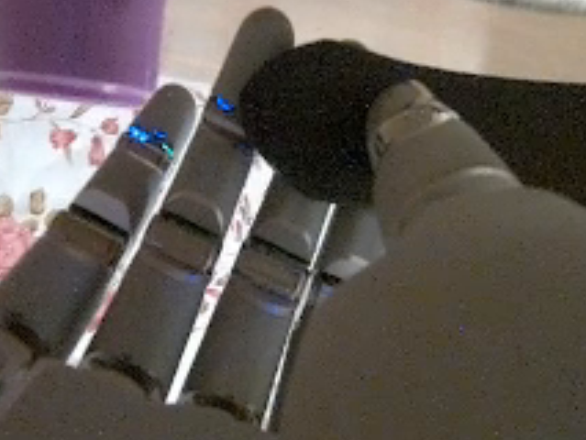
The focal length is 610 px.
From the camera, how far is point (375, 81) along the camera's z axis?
13.1 cm

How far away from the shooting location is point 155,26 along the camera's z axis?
0.188 m

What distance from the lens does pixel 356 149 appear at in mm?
131

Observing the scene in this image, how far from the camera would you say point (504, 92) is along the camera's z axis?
0.456 feet

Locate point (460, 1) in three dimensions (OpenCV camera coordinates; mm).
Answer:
(53, -64, 209)

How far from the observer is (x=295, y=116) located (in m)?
0.130

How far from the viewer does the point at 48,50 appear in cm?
16.8

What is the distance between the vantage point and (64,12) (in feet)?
0.547

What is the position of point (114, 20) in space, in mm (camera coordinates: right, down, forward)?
(-51, -52, 174)

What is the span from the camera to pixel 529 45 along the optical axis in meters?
0.272

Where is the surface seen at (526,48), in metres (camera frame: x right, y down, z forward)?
(0.098, -0.067, 0.278)

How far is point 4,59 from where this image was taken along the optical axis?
0.172 m
